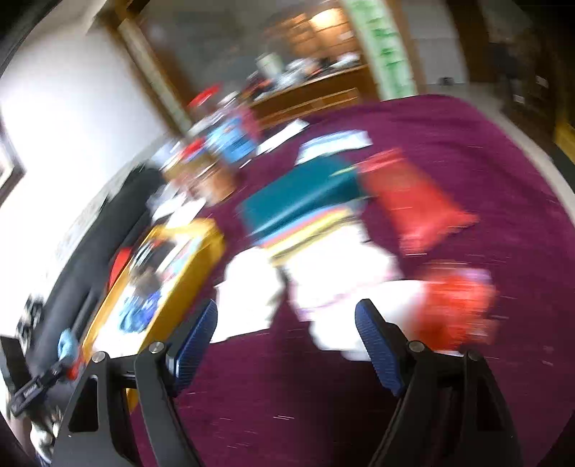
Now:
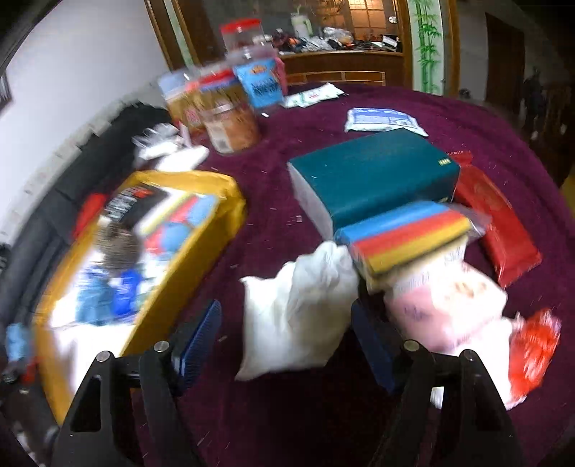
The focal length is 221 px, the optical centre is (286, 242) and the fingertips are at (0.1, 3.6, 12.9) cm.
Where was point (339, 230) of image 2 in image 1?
[261, 239]
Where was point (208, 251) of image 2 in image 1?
[197, 273]
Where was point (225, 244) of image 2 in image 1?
[209, 267]
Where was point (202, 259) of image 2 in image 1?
[193, 278]
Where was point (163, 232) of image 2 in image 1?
[171, 265]
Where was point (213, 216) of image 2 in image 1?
[198, 250]
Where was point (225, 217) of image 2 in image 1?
[206, 250]
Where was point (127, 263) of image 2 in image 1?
[151, 290]
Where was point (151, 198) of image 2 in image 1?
[164, 246]
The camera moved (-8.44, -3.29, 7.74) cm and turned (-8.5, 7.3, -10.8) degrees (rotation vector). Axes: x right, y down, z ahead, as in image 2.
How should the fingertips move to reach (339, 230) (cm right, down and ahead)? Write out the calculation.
Same point in image 1: (261, 239)
Lens distortion: small
Corrected for the turn = (261, 239) rotated by (8.5, -7.3, 10.8) degrees = (236, 198)
Disparity in x = 236 − 339 = -103 px
Pixels from centre = 236 − 286 = -50 px
Depth = (focal length × move right − pixels from centre × move ahead) ÷ disparity = (221 × (-8.44) − (-50) × 7.74) ÷ (-103) = (-1865.24 − (-387)) ÷ (-103) = -1478.24 ÷ (-103) = 14.4 cm
Right of the camera = (x − centre x) × depth ÷ focal length = (339 − 286) × 14.4 ÷ 221 = 3.5 cm
Down from the camera = (y − centre y) × depth ÷ focal length = (230 − 242) × 14.4 ÷ 221 = -0.8 cm
From the fingertips = (right, down, depth) − fingertips = (3.5, -0.8, 14.4) − (0.1, 3.6, 12.9) = (3.4, -4.4, 1.5) cm
Would the fingertips close on that exact spot? no
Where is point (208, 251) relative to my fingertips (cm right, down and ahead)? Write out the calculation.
Same point in image 1: (197, 273)
Lens distortion: too large to triangulate
Depth ≈ 17.8 cm
Right of the camera ≈ -6.5 cm
Down from the camera ≈ 0.8 cm
From the fingertips = (right, down, depth) − fingertips = (-6.5, 0.8, 17.8) − (0.1, 3.6, 12.9) = (-6.6, -2.8, 4.9) cm
Would the fingertips close on that exact spot? no
